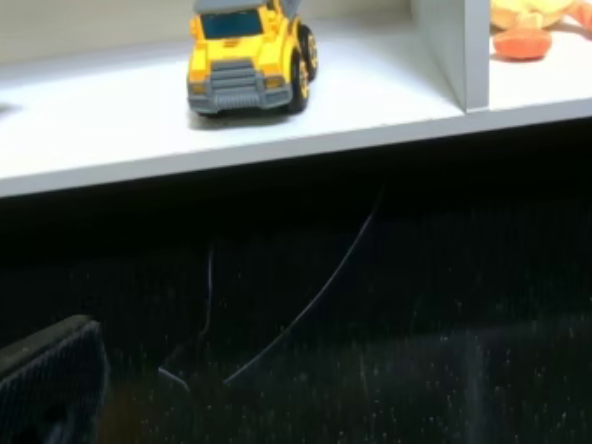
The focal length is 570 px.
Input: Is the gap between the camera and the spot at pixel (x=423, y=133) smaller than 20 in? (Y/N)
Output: Y
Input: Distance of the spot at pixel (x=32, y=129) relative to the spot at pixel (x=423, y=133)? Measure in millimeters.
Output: ~234 mm
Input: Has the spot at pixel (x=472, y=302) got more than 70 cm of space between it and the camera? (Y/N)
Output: N
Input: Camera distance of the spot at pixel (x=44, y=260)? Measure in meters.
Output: ~0.409 m
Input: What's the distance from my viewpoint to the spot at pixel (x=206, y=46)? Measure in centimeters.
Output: ~29.5 cm
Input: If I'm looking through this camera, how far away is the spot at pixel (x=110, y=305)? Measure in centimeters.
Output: ~35.8 cm
